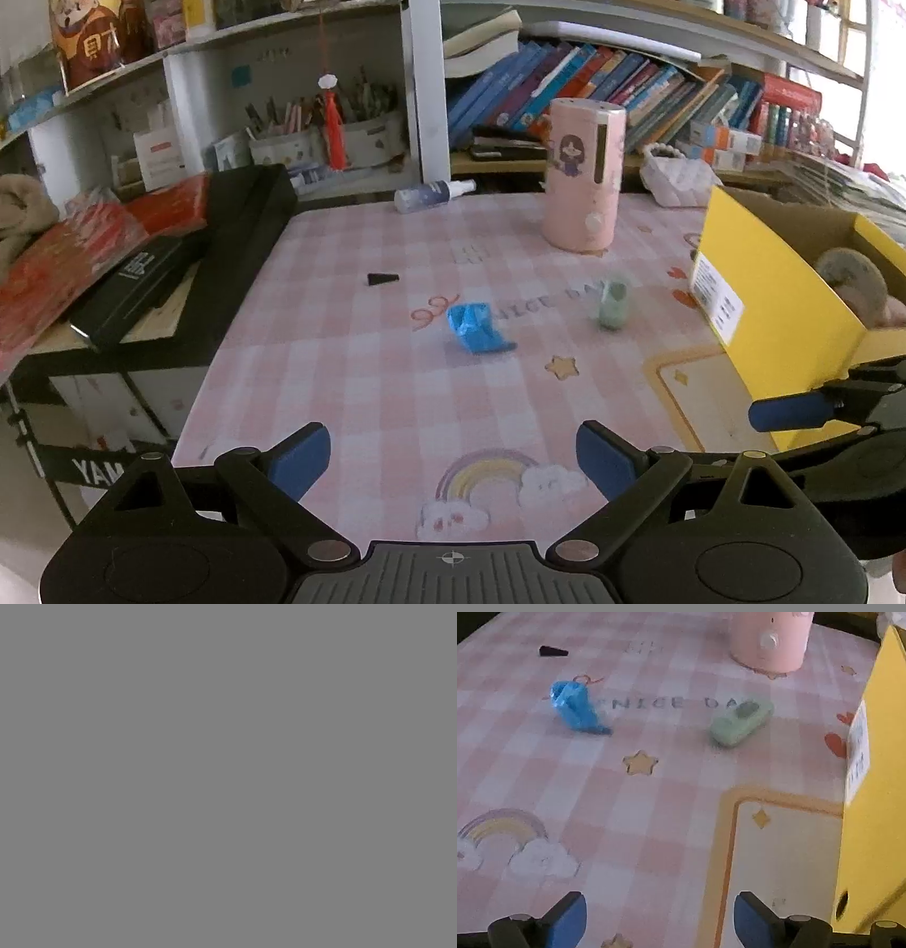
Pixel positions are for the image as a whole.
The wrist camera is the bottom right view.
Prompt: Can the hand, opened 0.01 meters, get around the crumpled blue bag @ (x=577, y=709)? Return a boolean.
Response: False

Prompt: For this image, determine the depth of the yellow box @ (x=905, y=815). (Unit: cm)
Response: 15.3 centimeters

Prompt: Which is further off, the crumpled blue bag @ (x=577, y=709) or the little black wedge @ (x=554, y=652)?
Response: The little black wedge

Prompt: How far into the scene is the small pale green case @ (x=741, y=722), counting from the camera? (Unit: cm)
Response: 30.5 centimeters

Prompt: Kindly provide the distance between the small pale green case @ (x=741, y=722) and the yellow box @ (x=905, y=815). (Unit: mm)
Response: 174 millimeters

